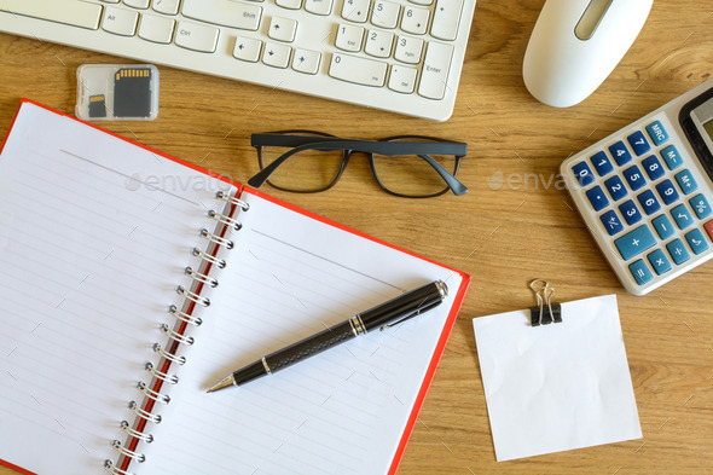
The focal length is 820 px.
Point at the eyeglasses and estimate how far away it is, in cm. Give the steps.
Pixel: (335, 152)
Endpoints: (258, 157), (458, 167)
Size in the image = sqrt((458 - 258)^2 + (167 - 157)^2) = 200 px
Actual size ≈ 12.6 cm
Depth = focal length * actual size / size in the image = 820 * 12.6 / 200 = 51.7 cm
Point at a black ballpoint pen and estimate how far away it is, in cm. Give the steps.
Pixel: (343, 334)
Endpoints: (208, 392), (447, 288)
Size in the image = sqrt((447 - 208)^2 + (392 - 288)^2) = 261 px
Actual size ≈ 15.4 cm
Depth = focal length * actual size / size in the image = 820 * 15.4 / 261 = 48.4 cm
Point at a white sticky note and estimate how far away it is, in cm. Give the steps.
Pixel: (556, 380)
Endpoints: (482, 378), (631, 383)
Size in the image = sqrt((631 - 482)^2 + (383 - 378)^2) = 149 px
Actual size ≈ 9.0 cm
Depth = focal length * actual size / size in the image = 820 * 9.0 / 149 = 49.5 cm
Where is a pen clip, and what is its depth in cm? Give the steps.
Pixel: (411, 316)
Endpoints: (380, 330), (442, 301)
Size in the image = sqrt((442 - 380)^2 + (330 - 301)^2) = 68 px
Actual size ≈ 4.1 cm
Depth = focal length * actual size / size in the image = 820 * 4.1 / 68 = 49.4 cm
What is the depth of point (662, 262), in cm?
48.4
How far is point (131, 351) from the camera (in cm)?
49.1
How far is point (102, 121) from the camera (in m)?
0.514
